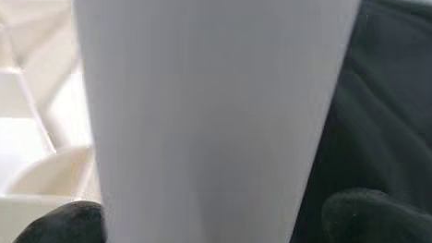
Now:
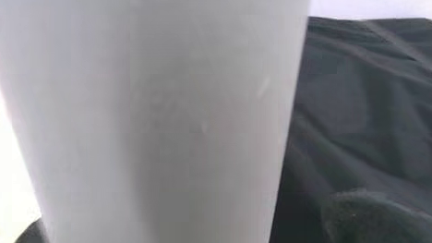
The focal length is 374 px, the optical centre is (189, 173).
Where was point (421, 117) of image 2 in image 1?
out of view
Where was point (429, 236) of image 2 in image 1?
on the gripper
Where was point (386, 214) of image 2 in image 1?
on the gripper
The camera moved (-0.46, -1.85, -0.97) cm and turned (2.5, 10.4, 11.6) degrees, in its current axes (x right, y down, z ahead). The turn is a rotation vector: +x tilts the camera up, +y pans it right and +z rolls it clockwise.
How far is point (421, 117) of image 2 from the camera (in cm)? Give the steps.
Match in image 1: out of view, so can't triangulate
Depth ≈ 30.1 cm
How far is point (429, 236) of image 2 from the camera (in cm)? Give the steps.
Match in image 1: it moves with the camera, so can't triangulate
Depth ≈ 6.8 cm
